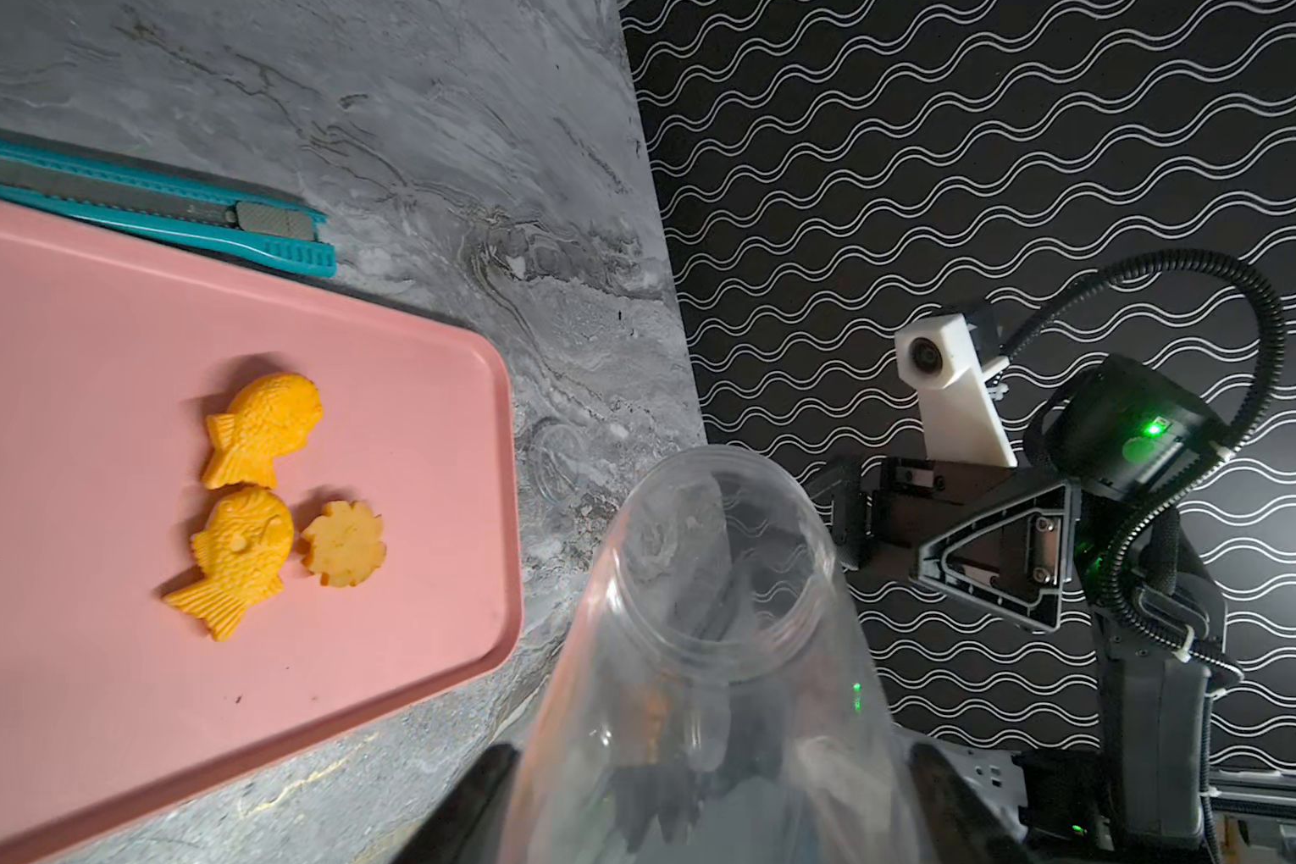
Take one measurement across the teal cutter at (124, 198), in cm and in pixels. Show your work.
True size ≈ 2.7 cm
Edges: (117, 230), (132, 169)
Size in the image = √((132 − 117)² + (230 − 169)²) = 63 px
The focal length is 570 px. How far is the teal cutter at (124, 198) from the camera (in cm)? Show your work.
Depth = focal length × true size / size in the image = 570 × 2.7 / 63 = 24.4 cm
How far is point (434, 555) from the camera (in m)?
0.36
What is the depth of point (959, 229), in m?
0.64
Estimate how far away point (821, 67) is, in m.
0.66
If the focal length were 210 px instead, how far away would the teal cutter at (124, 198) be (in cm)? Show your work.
Depth = focal length × true size / size in the image = 210 × 2.7 / 63 = 9.0 cm
